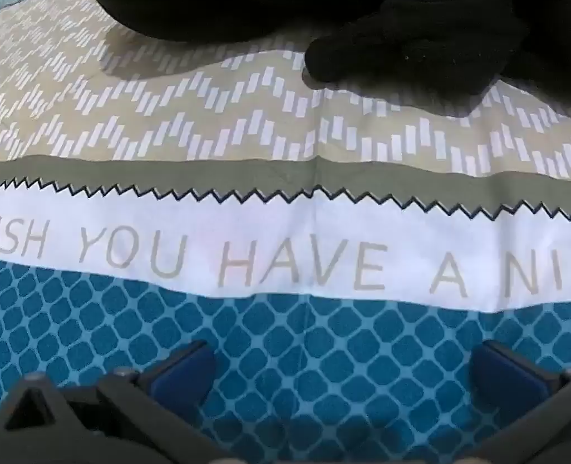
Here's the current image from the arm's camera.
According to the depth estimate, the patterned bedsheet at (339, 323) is 13.7 centimetres from the camera.
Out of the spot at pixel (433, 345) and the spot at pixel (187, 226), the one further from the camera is the spot at pixel (187, 226).
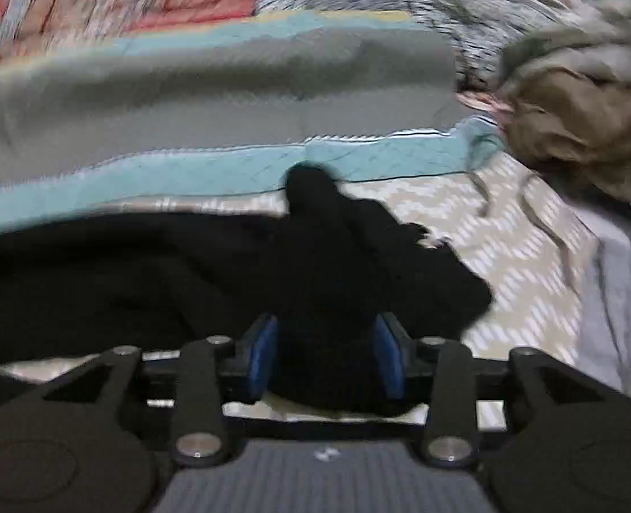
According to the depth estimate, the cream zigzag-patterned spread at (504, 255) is 26.2 centimetres from the camera.
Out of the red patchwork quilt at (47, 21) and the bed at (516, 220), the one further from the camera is the red patchwork quilt.
